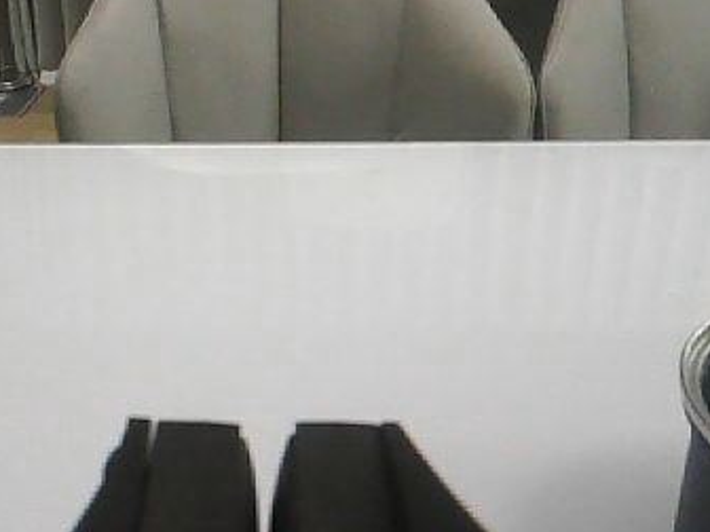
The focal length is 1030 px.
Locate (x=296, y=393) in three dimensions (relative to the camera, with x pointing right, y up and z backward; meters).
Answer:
(-0.028, -0.062, -0.500)

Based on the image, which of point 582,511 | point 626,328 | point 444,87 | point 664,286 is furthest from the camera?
point 444,87

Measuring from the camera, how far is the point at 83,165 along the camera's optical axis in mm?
794

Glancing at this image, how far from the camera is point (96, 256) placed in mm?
639

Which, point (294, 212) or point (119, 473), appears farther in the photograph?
point (294, 212)

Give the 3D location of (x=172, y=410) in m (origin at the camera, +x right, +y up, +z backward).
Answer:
(-0.086, -0.068, -0.481)

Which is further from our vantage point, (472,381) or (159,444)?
(472,381)

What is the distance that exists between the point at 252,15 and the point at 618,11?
393mm

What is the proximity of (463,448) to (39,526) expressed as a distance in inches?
7.22

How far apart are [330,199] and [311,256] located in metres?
0.106

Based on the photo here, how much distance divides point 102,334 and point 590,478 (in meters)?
0.258

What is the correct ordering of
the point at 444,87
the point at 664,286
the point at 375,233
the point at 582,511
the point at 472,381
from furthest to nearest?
the point at 444,87
the point at 375,233
the point at 664,286
the point at 472,381
the point at 582,511

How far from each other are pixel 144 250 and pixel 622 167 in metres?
0.392

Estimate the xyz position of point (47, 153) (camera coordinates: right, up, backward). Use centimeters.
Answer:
(-24.8, 9.1, -81.8)

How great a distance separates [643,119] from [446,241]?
1.874 ft

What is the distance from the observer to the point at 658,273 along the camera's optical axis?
64.8 centimetres

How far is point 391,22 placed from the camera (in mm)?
1116

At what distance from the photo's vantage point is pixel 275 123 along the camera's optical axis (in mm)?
1153

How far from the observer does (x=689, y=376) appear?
1.147 ft

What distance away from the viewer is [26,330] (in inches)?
21.49

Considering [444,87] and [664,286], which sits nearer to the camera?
[664,286]

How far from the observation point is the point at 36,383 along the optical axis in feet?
1.631

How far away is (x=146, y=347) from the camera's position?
53.5cm
